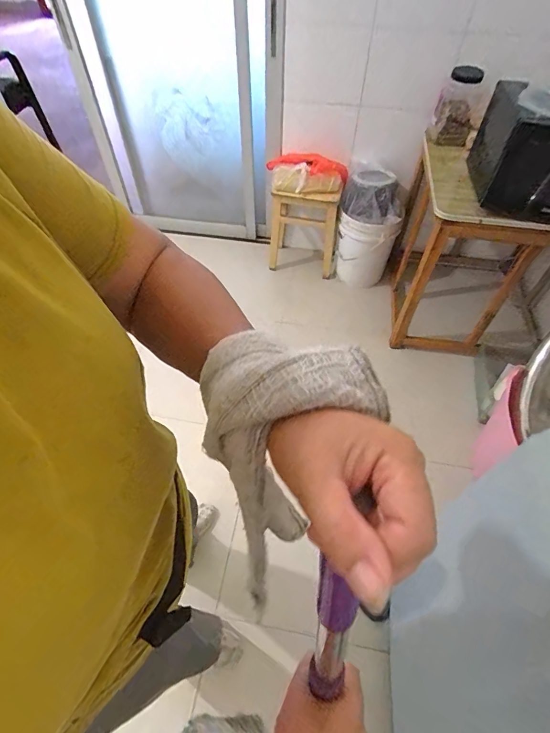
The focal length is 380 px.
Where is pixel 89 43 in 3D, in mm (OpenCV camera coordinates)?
(-786, -1370, 1590)

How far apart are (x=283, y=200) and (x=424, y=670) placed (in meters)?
1.74

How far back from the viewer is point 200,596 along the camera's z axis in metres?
1.10

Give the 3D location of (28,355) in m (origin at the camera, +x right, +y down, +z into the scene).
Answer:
(-0.117, -0.005, 0.179)

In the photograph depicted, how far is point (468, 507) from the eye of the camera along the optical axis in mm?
775

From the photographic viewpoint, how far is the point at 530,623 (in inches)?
29.82

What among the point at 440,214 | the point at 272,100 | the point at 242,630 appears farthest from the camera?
the point at 272,100

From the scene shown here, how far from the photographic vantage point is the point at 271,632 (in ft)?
3.47

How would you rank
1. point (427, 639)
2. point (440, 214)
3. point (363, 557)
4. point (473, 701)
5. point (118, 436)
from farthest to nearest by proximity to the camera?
point (440, 214), point (427, 639), point (473, 701), point (118, 436), point (363, 557)

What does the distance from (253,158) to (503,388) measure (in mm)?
1493

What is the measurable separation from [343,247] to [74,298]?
5.747 ft

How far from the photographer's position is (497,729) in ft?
2.44

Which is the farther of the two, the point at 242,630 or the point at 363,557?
the point at 242,630

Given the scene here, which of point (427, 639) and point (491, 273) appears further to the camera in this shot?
point (491, 273)

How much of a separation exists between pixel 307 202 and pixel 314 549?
1.40 meters

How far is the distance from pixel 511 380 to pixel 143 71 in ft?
6.48

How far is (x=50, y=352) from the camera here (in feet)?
0.62

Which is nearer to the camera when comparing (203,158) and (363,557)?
(363,557)

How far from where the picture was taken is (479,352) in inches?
62.81

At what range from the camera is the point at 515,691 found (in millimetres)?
748

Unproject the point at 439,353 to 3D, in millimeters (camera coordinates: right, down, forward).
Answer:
(707, -54, 1610)

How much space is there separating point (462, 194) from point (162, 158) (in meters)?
1.46

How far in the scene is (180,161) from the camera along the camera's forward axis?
1907 mm
